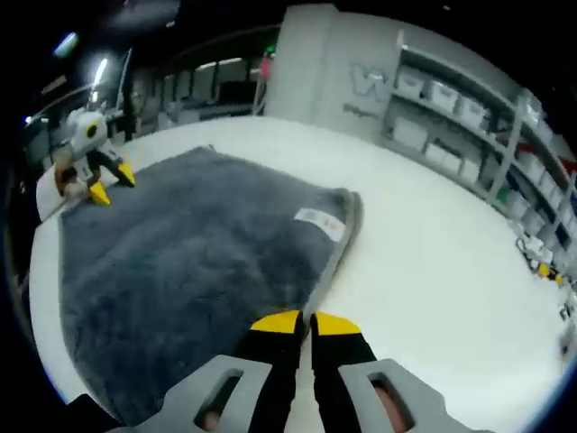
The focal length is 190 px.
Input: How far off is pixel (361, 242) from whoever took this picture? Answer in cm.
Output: 21.4
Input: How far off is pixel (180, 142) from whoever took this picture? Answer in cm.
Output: 43.8
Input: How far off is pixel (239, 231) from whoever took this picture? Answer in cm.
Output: 16.9
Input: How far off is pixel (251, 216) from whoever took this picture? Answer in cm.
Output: 19.1
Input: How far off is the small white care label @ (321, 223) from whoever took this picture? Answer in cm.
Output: 19.8
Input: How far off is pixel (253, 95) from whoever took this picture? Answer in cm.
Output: 248.3
